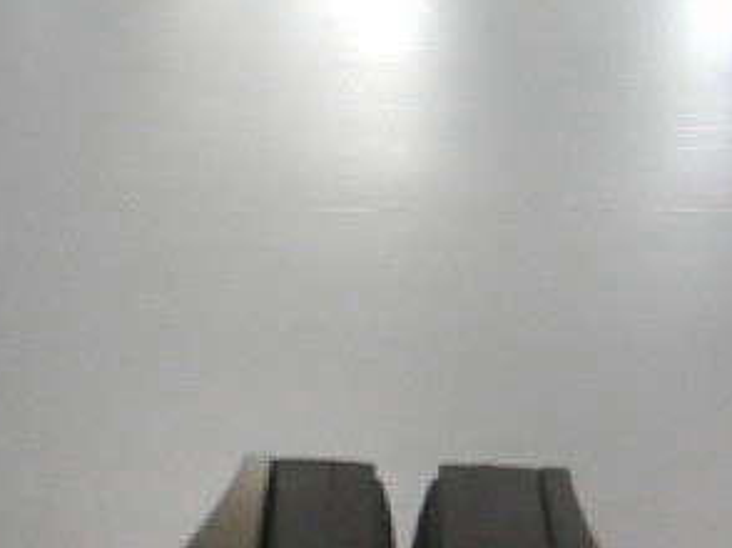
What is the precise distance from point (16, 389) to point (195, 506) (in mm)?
347

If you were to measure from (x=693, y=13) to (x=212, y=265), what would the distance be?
132.3 centimetres

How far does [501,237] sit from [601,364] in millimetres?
340

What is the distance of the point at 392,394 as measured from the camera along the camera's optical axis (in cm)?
161.8

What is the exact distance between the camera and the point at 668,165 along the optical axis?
2.104 metres

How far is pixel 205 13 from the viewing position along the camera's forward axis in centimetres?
269.3

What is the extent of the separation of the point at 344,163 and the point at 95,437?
0.762 m

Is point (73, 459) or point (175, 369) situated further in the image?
point (175, 369)

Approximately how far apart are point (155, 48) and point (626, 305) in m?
1.226

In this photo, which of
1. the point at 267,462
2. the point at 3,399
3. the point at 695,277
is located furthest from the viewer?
the point at 695,277

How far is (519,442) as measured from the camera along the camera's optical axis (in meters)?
1.539

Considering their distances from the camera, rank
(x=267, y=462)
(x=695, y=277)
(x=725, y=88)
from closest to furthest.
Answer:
(x=267, y=462)
(x=695, y=277)
(x=725, y=88)

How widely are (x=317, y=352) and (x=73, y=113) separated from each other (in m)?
0.881

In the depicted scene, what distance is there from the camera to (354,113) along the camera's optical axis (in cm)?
228.8

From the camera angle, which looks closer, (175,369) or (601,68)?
(175,369)

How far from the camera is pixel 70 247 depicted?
1923 millimetres

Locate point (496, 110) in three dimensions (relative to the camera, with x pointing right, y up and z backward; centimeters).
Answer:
(24.3, 30.4, -228.7)

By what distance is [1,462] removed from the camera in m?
1.523

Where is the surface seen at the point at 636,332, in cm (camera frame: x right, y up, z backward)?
(37.8, -8.2, -172.1)

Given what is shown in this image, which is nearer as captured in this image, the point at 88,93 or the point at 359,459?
the point at 359,459

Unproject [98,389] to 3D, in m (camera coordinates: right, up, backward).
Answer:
(-0.356, -0.154, -1.636)

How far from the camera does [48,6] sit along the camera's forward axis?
108.29 inches

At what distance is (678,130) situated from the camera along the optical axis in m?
2.208
